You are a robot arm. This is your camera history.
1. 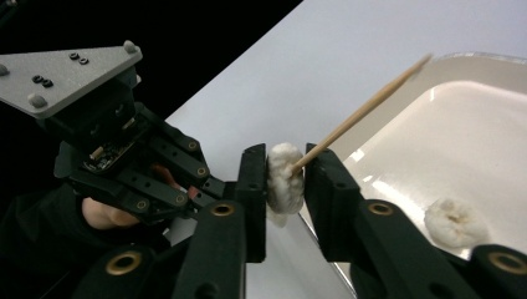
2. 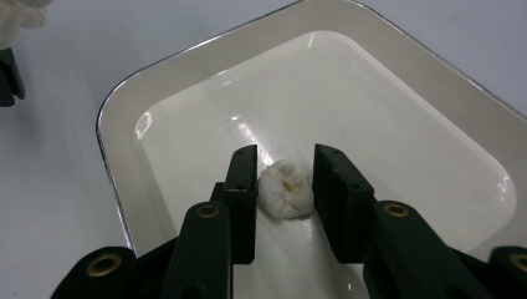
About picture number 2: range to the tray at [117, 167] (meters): 0.11
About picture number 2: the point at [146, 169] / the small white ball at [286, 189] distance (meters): 0.07
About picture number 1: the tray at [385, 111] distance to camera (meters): 0.19
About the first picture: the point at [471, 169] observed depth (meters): 0.15
